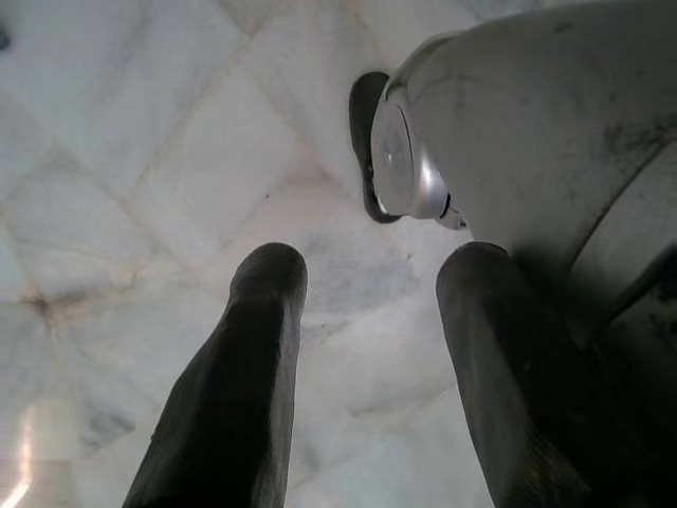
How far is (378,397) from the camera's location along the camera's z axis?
2.215ft

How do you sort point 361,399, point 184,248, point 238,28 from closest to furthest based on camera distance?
point 238,28 < point 184,248 < point 361,399

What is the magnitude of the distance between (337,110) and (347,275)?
224 millimetres

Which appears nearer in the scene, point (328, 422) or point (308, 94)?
point (308, 94)

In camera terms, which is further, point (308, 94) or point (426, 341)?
point (426, 341)

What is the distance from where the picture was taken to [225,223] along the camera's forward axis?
1.879 ft

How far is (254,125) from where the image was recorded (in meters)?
0.528

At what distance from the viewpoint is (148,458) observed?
0.213 ft

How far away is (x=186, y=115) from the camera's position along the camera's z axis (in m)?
0.523

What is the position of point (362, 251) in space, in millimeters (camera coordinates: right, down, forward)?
(35, -8, 593)

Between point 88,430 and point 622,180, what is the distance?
828 millimetres

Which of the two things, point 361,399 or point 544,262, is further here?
point 361,399

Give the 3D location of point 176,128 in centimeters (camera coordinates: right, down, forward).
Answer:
(-20.3, -16.2, 52.8)

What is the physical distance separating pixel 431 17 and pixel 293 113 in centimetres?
19.6

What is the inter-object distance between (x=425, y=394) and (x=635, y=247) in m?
0.651

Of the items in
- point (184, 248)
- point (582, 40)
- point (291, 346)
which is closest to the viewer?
point (291, 346)

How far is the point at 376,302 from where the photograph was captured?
24.29 inches

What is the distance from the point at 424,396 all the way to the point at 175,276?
16.96 inches

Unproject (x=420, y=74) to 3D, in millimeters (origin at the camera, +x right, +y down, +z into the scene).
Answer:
(38, -83, 190)

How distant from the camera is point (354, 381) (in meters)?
0.662

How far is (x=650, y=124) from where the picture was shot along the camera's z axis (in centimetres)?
7.9

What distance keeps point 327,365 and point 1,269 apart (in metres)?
0.493

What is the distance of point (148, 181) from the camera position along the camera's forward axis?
55.2cm
